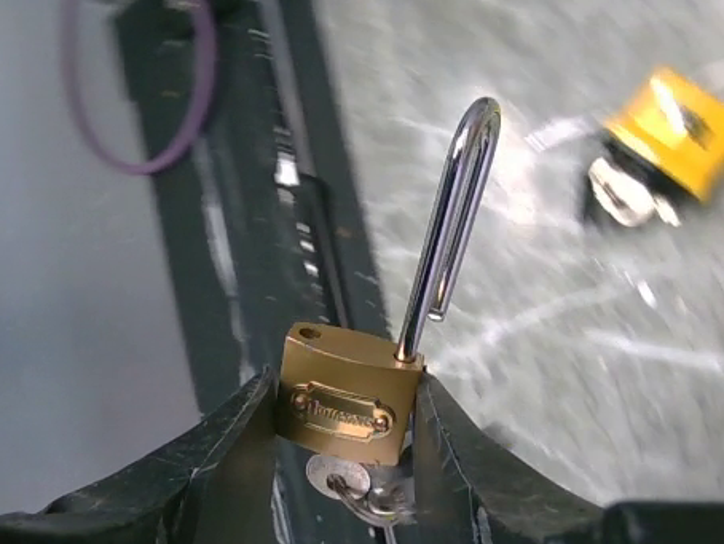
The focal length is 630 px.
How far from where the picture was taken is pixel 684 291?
0.278 metres

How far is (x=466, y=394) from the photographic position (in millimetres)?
330

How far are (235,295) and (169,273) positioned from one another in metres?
0.061

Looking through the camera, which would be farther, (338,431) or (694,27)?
(694,27)

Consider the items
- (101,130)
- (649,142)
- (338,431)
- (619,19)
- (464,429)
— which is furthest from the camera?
(101,130)

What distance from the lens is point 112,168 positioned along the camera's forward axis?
1.534ft

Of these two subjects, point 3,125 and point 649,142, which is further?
point 3,125

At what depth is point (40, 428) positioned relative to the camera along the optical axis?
1.696 feet

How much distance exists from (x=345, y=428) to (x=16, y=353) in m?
0.497

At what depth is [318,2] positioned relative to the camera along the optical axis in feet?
1.250

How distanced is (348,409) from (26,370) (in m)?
0.487

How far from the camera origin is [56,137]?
1.647ft

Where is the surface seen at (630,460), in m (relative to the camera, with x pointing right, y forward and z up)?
(0.126, 0.288, -0.089)

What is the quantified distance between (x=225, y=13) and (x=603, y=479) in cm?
35.5

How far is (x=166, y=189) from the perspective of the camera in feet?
1.439

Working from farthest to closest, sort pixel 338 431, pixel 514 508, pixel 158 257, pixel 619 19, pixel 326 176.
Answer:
pixel 158 257, pixel 326 176, pixel 619 19, pixel 338 431, pixel 514 508

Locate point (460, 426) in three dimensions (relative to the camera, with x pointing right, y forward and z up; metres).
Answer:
(0.017, 0.106, -0.027)

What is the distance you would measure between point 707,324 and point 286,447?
0.807 ft

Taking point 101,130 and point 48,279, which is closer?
point 101,130

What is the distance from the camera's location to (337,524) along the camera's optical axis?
1.207ft

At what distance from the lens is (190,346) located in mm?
426

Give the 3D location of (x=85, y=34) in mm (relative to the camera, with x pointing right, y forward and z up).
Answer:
(-209, 484, 179)

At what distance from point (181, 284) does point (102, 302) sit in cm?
8.5
